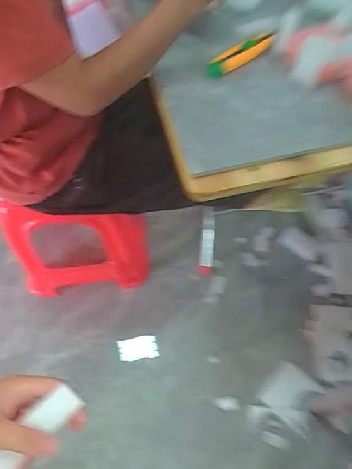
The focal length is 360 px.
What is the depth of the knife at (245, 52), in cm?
61.5
